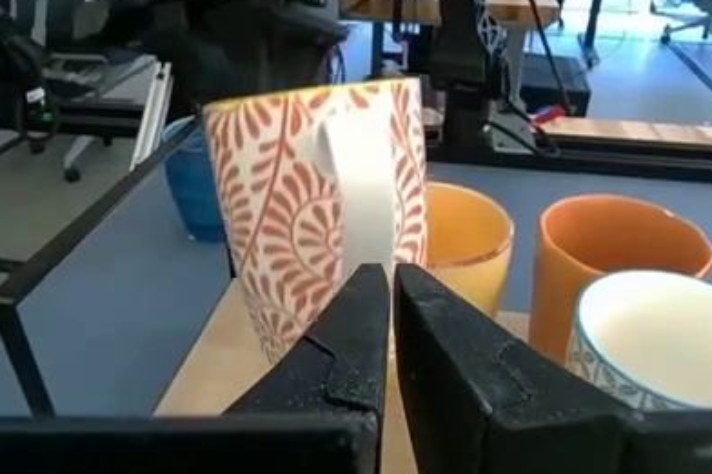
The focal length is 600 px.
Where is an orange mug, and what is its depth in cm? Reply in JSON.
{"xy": [607, 233], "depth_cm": 34.5}
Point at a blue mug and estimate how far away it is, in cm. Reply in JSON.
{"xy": [187, 164], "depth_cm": 49.5}
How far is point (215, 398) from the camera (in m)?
0.340
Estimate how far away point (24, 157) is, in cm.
244.5
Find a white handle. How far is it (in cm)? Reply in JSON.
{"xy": [356, 158], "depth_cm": 18.6}
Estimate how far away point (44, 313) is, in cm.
46.3
